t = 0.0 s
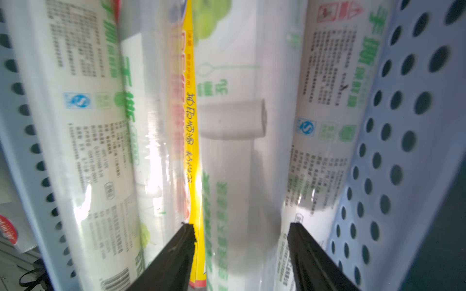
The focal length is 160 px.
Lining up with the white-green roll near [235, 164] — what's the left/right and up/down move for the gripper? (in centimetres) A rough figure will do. 1 left and 5 up
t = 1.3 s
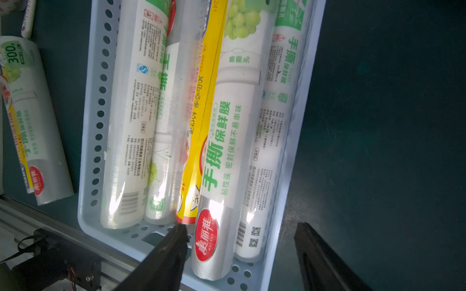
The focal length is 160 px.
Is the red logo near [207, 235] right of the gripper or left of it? left
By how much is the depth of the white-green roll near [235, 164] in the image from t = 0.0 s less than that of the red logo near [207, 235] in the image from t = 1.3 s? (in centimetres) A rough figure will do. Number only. 9
